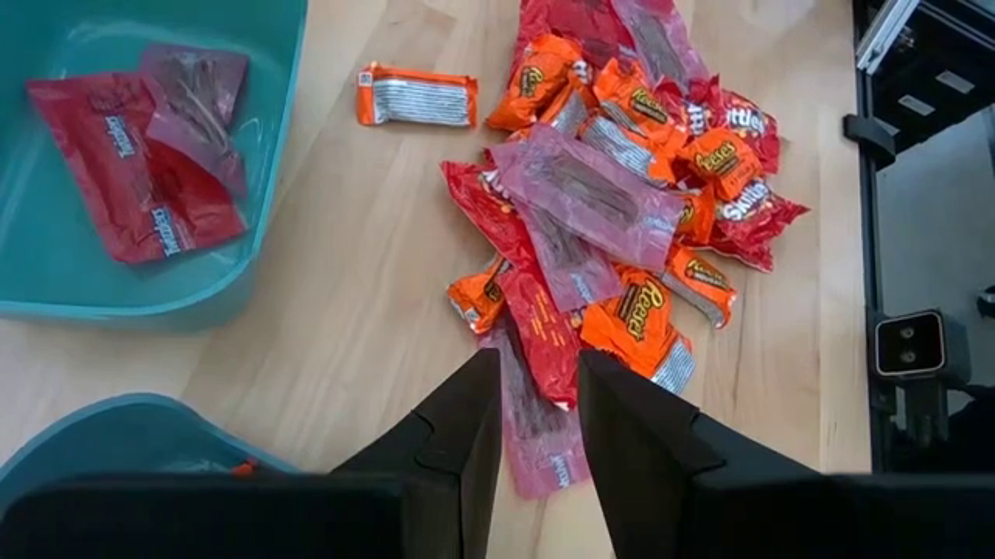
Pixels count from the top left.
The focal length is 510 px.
### Picture a shutter sliding down over the image from the top. Which gets covered first: the orange wrapper at column 551, row 59 or the pink wrapper at column 562, row 177?
The orange wrapper

### Pulling a blind down over this picture from the top, which disappears first: the orange wrapper at column 551, row 59 or the pink wrapper at column 562, row 177?
The orange wrapper

